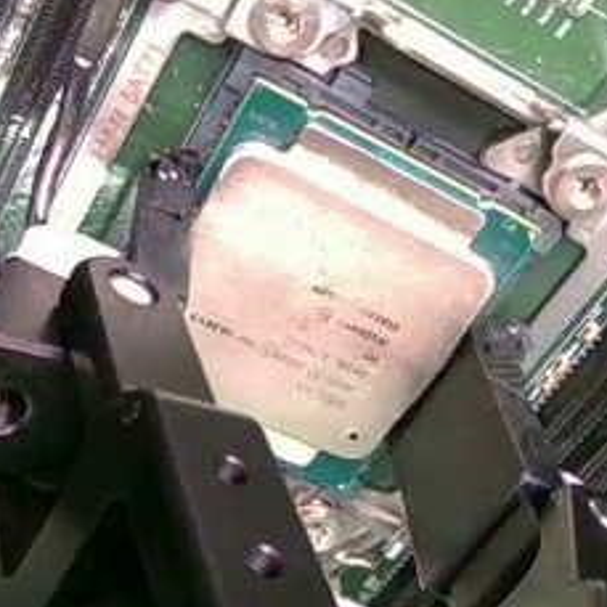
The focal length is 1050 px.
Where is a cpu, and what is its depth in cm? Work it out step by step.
Location: (337, 284)
Edge pixels: (198, 215), (452, 352)
Size in the image = sqrt((452 - 198)^2 + (352 - 215)^2) = 289 px
Actual size: about 4.1 cm
Depth = focal length * actual size / size in the image = 1050 * 4.1 / 289 = 14.9 cm
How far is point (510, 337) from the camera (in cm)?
15.3
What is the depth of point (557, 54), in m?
0.14
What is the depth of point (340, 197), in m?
0.14
